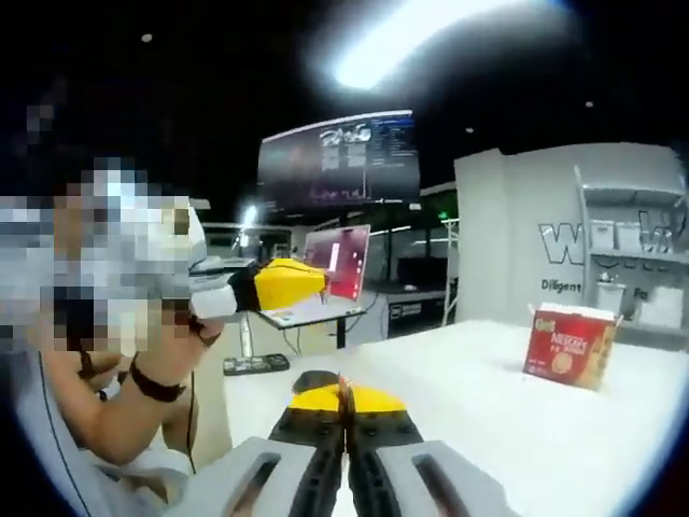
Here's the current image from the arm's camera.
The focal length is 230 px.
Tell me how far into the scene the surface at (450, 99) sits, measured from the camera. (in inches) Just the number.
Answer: 57.5
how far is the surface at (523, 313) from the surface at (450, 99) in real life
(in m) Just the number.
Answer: 2.409
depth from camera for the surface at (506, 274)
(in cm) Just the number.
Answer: 208.4
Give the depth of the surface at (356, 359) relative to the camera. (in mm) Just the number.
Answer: 598
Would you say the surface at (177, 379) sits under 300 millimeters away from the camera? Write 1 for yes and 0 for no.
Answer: 1
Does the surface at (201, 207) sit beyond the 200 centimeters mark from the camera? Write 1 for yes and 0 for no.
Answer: 1
